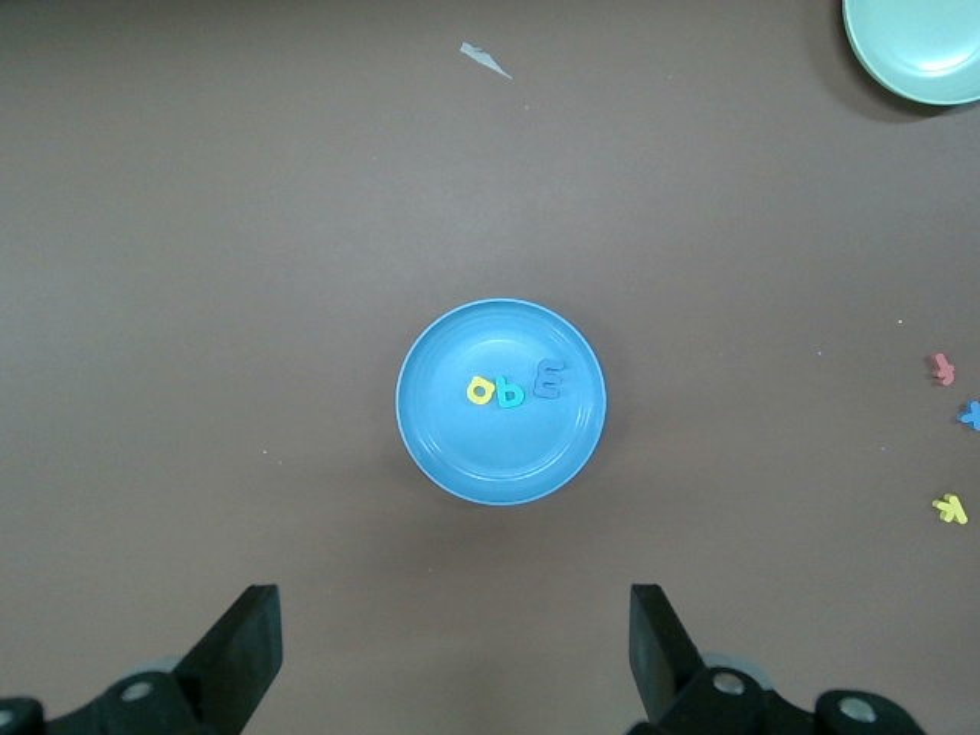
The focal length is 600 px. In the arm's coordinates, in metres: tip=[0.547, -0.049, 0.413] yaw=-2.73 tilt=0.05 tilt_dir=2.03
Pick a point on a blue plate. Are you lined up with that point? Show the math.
Blue plate: at (438, 458)
Going straight down, the gripper lands at: (483, 380)
Gap right in the image ≈ -0.044 m
Gap up in the image ≈ -0.074 m
Image right, in the arm's axes = (cos(yaw), sin(yaw)) = (cos(-2.73), sin(-2.73)) = (-0.916, -0.400)
Image up, in the arm's axes = (-sin(yaw), cos(yaw)) = (0.400, -0.916)
Move = gap right × image right + gap up × image up = -0.044 × (-0.916, -0.400) + (-0.074) × (0.400, -0.916) = (0.011, 0.085) m
Target = tip + move = (0.547, -0.049) + (0.011, 0.085) = (0.558, 0.036) m
Length of the move = √(0.011² + 0.085²) = 0.086 m
Lined up (within 0.02 m)? 0.086 ≥ 0.02, so no
